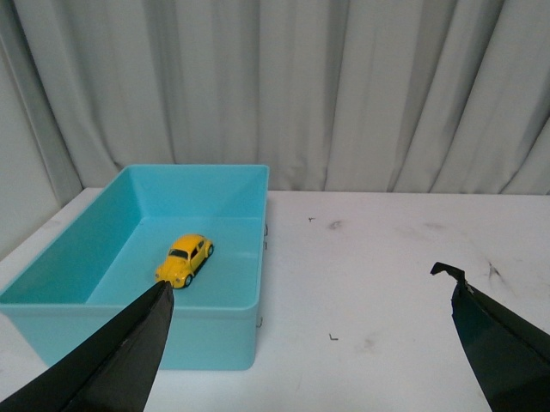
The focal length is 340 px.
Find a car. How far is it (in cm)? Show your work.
Pixel: (190, 251)
Opposite edges: (169, 250), (197, 270)
Span in pixels = √((197 − 169)² + (270 − 250)²) = 34 px
Actual span ≈ 4.6 cm
Depth = focal length × actual span / span in pixels = 340 × 4.6 / 34 = 46.0 cm
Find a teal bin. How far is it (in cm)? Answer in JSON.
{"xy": [101, 262], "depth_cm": 47.0}
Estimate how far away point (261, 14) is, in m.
0.501
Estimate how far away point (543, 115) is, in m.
0.591
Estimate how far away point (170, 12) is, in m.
0.503
